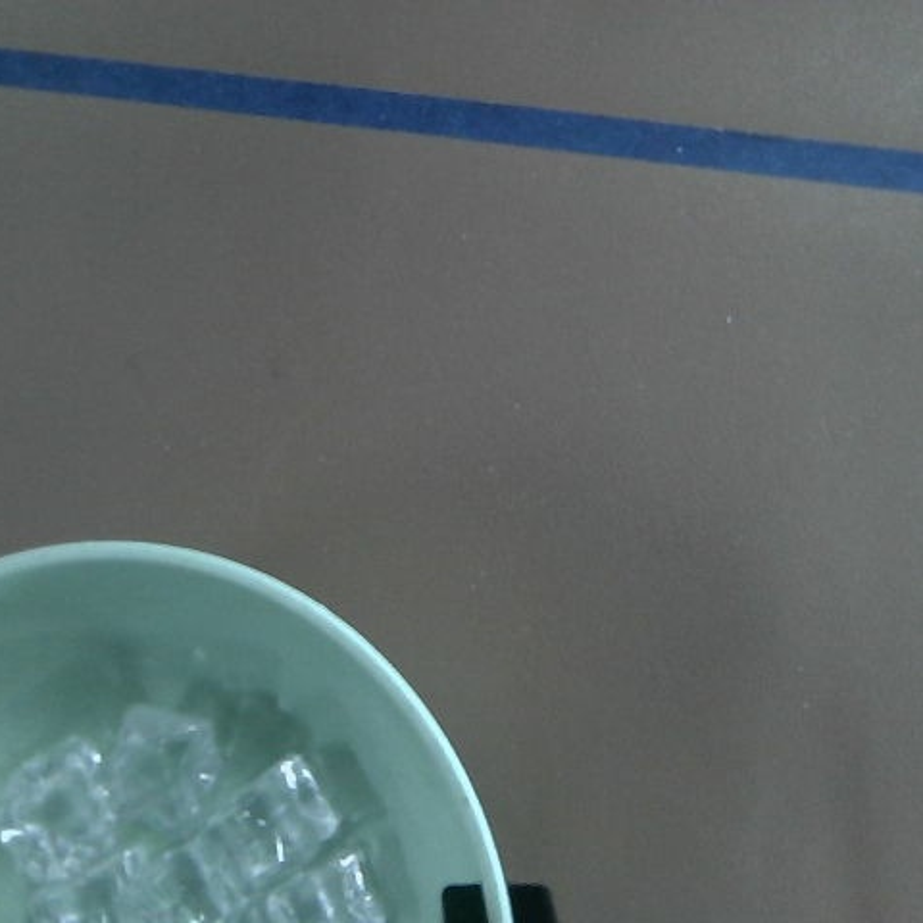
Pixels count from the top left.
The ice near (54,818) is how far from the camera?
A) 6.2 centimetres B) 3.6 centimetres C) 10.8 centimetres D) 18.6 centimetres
D)
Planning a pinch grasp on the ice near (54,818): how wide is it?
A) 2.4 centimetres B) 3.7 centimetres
A)
